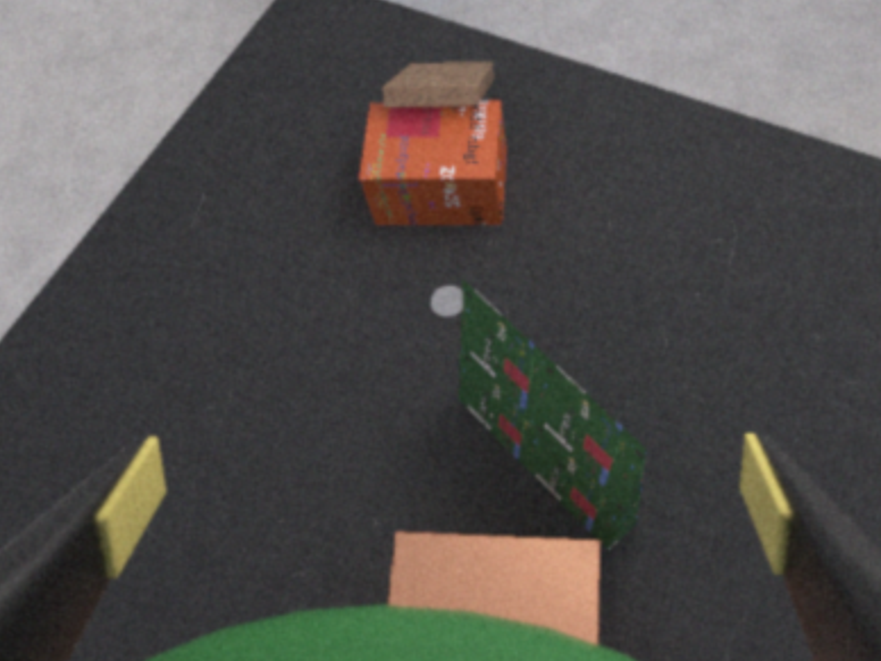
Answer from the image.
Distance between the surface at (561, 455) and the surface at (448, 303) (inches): 5
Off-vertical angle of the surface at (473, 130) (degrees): 90
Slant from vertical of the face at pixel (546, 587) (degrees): 90
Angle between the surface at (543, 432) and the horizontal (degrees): 80
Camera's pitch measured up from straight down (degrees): 28
